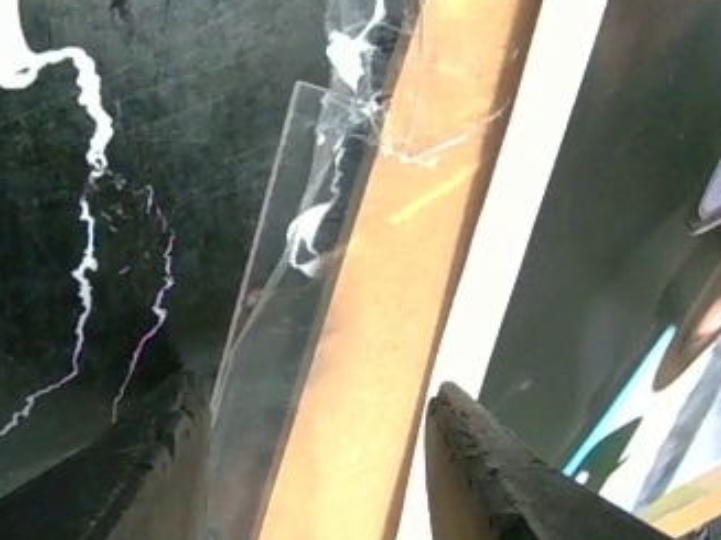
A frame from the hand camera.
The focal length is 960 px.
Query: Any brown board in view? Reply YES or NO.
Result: YES.
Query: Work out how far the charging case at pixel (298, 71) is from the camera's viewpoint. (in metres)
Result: This photo doesn't show any charging case.
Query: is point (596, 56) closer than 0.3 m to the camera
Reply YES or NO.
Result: YES.
